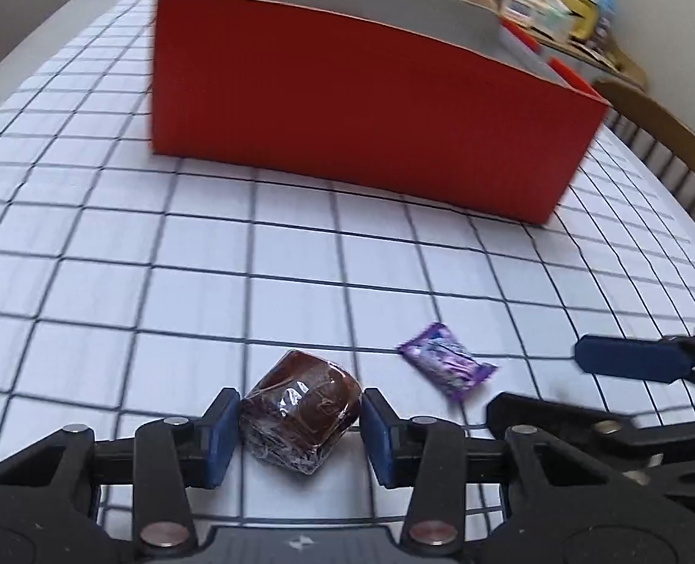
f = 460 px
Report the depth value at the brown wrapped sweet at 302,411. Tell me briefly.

Depth: 0.136 meters.

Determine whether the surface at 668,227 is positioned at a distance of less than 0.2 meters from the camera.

No.

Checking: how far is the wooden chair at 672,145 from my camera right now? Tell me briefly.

Somewhere near 0.843 meters.

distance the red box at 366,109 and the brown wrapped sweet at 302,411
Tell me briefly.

Around 0.178 meters, point to point.

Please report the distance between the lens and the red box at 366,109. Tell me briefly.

The camera is 0.247 meters from the red box at 366,109.

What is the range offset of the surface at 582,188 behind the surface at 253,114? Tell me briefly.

My estimate is 0.150 meters.

